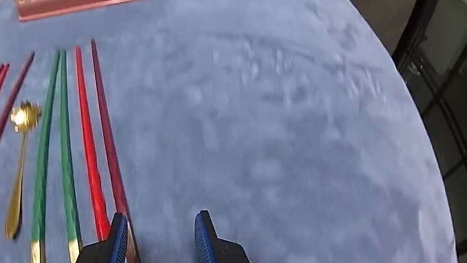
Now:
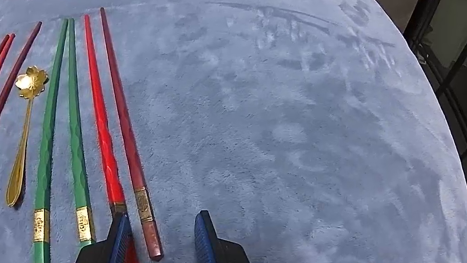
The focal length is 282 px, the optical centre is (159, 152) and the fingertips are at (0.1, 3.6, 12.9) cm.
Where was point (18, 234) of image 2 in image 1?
[17, 262]
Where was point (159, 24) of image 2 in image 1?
[148, 57]
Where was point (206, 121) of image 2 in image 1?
[188, 159]
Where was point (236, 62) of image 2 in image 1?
[219, 97]
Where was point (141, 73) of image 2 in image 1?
[128, 110]
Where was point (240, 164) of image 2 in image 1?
[218, 201]
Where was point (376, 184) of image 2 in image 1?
[352, 216]
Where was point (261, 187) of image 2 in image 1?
[237, 223]
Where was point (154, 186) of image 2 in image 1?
[138, 223]
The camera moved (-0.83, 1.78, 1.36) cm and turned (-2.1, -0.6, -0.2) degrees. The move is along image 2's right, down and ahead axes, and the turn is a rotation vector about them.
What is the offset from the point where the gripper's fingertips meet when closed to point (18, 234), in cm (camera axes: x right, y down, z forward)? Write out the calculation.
Same point in image 1: (17, 262)
Lens distortion: too large to triangulate
Depth ≈ 15.2 cm
Right of the camera ≈ -8.6 cm
Down from the camera ≈ 5.0 cm
Offset = (right, down, depth) − fingertips = (-8.6, 5.0, 15.2) − (0.1, 3.6, 12.9) = (-8.7, 1.4, 2.3) cm
Would closing now pinch that exact spot? no
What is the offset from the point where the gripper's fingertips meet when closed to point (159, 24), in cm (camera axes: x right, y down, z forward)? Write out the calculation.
Same point in image 1: (148, 57)
Lens distortion: too large to triangulate
Depth ≈ 23.6 cm
Right of the camera ≈ 0.0 cm
Down from the camera ≈ -11.5 cm
Offset = (right, down, depth) − fingertips = (0.0, -11.5, 23.6) − (0.1, 3.6, 12.9) = (-0.1, -15.1, 10.7) cm
Would closing now pinch that exact spot? no
